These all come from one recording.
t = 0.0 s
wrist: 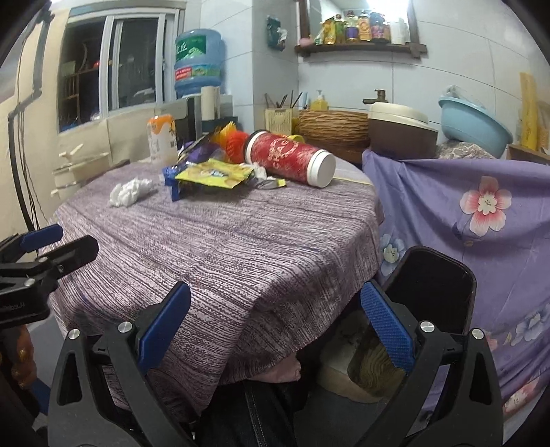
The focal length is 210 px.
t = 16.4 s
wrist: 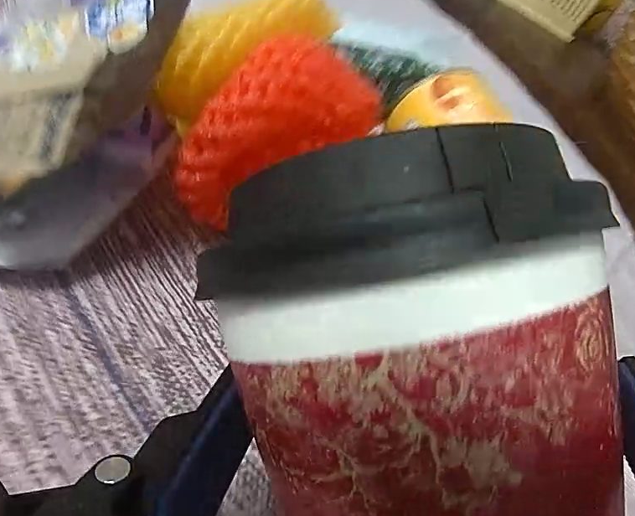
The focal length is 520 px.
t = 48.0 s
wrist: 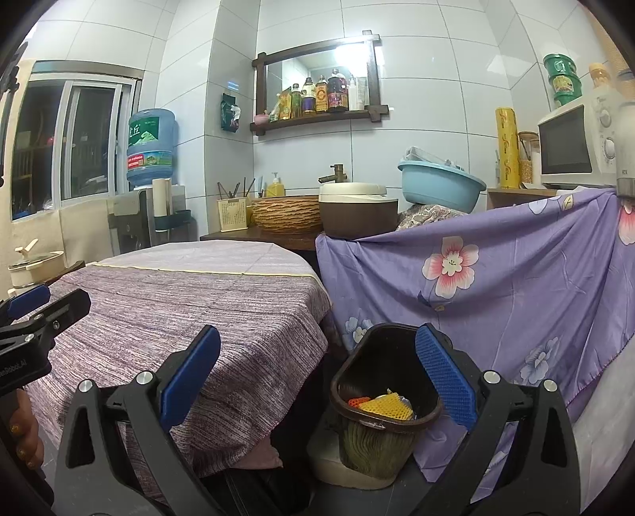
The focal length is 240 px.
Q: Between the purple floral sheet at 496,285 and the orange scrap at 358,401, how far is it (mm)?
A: Roughly 400 mm.
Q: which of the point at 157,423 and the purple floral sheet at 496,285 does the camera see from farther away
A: The purple floral sheet at 496,285.
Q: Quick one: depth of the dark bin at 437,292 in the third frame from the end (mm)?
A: Roughly 431 mm.
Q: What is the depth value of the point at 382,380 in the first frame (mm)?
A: Roughly 322 mm.
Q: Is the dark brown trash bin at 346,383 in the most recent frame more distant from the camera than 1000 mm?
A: No.
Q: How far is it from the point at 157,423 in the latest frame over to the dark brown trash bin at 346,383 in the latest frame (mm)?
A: Roughly 472 mm.
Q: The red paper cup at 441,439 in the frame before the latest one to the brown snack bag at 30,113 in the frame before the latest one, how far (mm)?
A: Roughly 161 mm.
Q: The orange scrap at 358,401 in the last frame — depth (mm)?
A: Roughly 453 mm.
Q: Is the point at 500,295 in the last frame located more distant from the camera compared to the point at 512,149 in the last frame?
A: No.
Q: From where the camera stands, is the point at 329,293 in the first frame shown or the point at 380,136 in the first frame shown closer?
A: The point at 329,293 in the first frame shown.
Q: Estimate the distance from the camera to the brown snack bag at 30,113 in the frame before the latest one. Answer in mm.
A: Roughly 152 mm.
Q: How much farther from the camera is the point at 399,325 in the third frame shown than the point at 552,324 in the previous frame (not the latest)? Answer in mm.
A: 509 mm.
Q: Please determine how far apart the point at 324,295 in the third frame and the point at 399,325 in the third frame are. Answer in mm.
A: Roughly 229 mm.
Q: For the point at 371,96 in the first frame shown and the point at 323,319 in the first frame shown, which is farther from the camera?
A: The point at 371,96 in the first frame shown.
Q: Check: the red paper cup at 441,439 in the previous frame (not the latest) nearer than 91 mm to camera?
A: Yes.
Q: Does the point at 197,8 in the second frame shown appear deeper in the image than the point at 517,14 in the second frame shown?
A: No.
